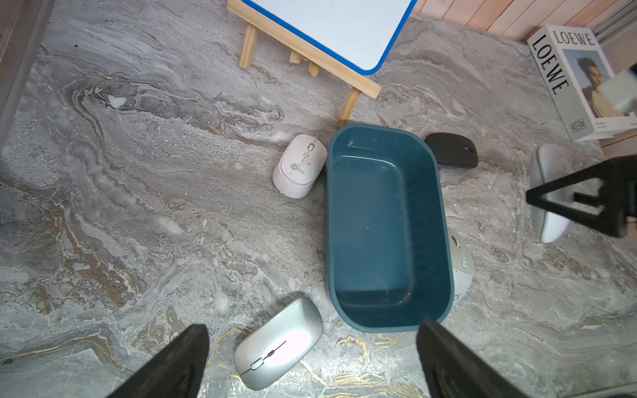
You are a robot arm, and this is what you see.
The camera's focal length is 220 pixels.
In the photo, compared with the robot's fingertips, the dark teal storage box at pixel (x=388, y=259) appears higher.
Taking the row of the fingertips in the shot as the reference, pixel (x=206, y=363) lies below it.
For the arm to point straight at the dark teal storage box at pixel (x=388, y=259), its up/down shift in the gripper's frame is 5.2 inches down.
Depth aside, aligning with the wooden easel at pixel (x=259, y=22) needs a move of 2.7 inches left and 5.9 inches up.
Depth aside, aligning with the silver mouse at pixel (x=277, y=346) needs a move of 1.7 inches left and 6.6 inches down.
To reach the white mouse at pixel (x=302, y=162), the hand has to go left.
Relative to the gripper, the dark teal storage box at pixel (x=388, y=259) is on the right.
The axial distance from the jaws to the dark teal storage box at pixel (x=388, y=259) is 7.7 inches.
